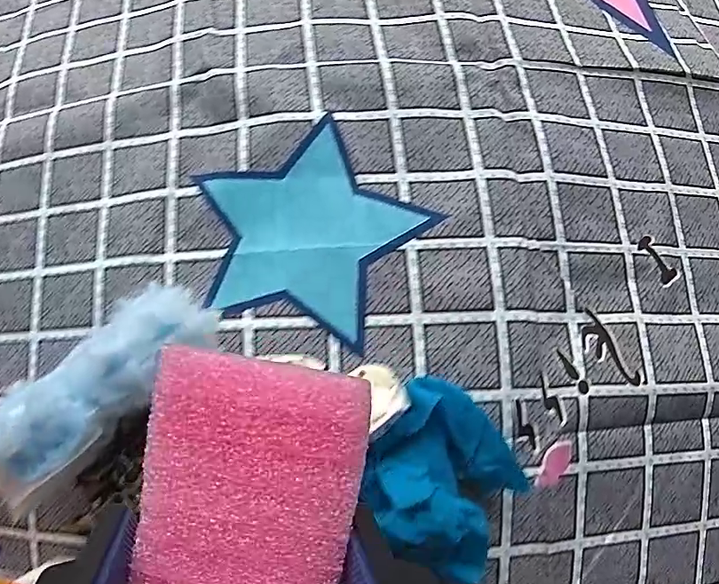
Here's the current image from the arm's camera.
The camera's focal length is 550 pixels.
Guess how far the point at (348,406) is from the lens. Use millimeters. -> roughly 104 millimeters
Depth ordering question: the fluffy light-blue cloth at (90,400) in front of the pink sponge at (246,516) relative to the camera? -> nope
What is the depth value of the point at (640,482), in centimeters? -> roughly 25.4 centimeters
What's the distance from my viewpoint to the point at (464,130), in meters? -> roughly 0.301 meters
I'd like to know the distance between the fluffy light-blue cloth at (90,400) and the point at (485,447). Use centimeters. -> roughly 17.0 centimeters
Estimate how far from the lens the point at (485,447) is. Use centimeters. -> roughly 22.5 centimeters
